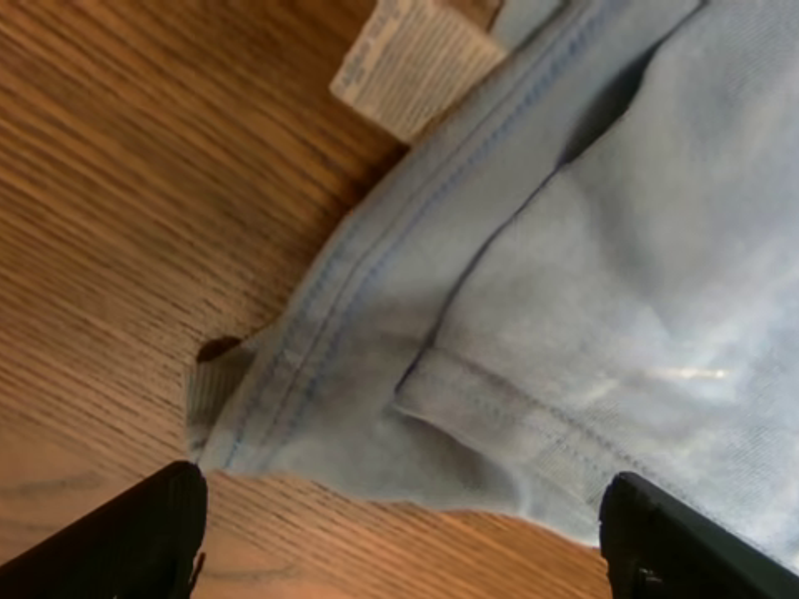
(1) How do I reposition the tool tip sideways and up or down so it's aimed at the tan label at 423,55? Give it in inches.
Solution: right by 0.2, up by 2.7
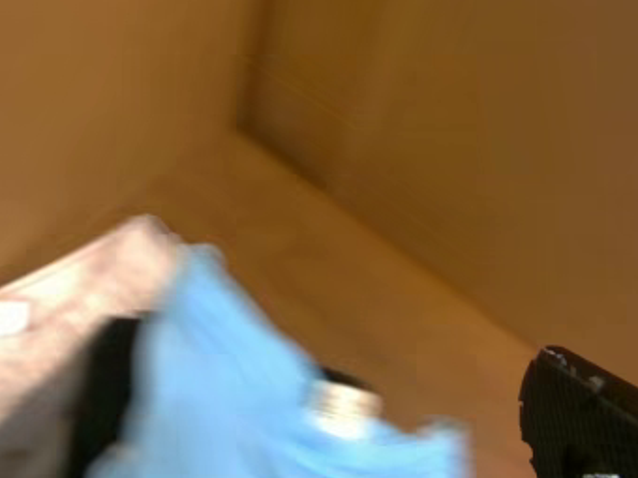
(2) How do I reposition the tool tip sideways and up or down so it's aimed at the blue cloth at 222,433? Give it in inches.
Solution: left by 0.2, down by 5.1
